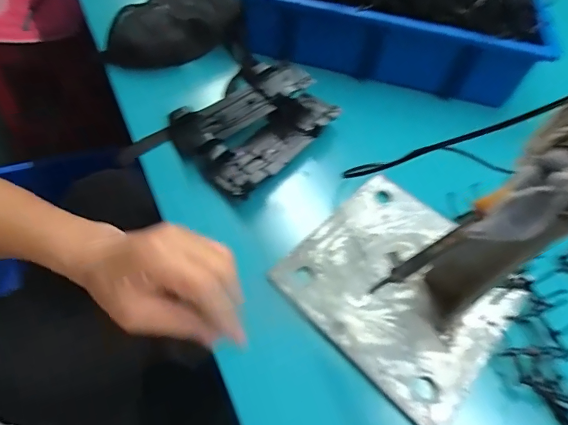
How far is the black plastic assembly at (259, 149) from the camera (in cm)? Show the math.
Edge pixels: (199, 171), (309, 74)
True size ≈ 19.3 cm
Apparent size = √((309 - 199)² + (171 - 74)²) = 147 px
Focal length ≈ 390 px
Distance from the camera = focal length · true size / apparent size = 390 · 19.3 / 147 = 51.2 cm
